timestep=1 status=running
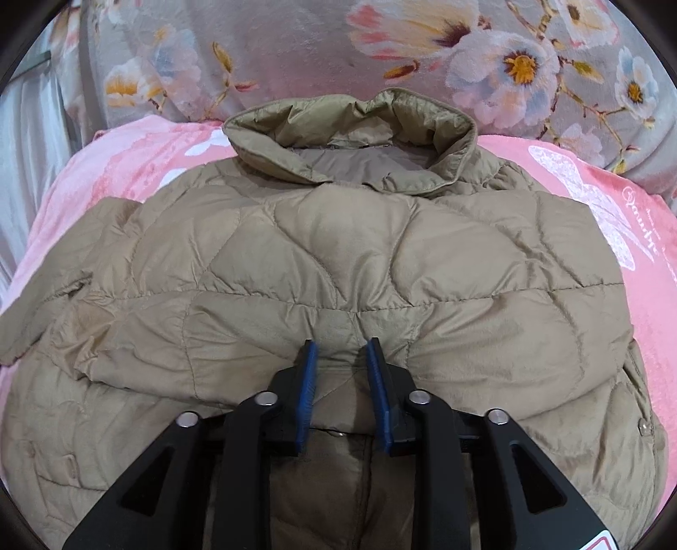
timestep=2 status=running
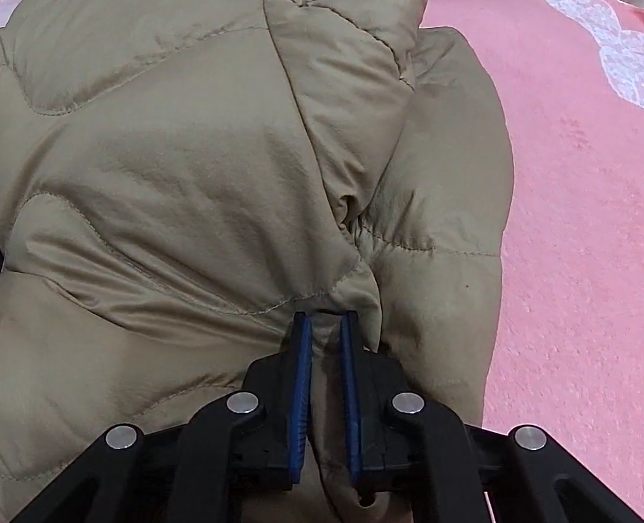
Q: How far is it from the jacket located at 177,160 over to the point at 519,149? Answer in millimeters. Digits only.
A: 189
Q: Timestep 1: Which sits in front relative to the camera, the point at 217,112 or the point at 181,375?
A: point at 181,375
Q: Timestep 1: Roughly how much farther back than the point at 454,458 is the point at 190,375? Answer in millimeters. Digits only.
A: 41
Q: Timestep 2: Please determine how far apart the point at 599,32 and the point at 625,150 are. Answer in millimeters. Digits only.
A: 243
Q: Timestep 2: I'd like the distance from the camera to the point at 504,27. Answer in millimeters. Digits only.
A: 287
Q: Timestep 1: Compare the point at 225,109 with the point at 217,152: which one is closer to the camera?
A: point at 217,152
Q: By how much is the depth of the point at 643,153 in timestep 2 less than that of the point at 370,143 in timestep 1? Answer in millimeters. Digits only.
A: 66
